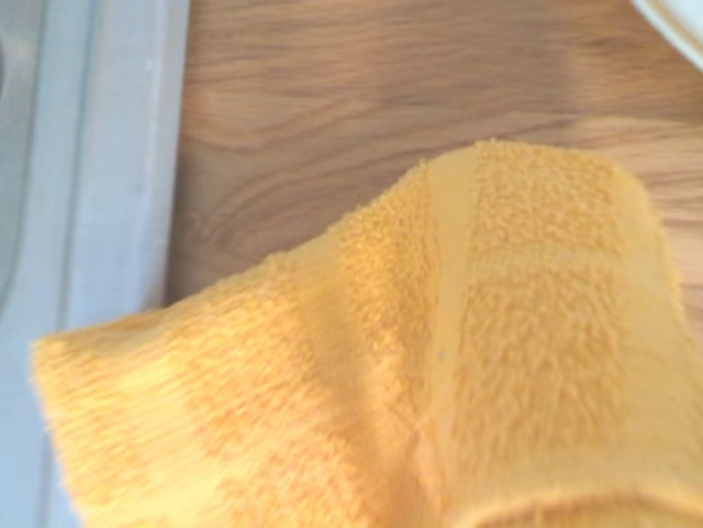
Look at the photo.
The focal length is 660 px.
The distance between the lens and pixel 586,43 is 20.8 cm.
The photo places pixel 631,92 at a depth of 20.6 cm.
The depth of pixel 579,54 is 20.8 cm.
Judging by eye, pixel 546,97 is 20.9 cm from the camera.
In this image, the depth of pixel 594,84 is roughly 20.7 cm.
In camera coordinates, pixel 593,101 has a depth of 20.7 cm.
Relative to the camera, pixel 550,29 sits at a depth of 20.9 cm.
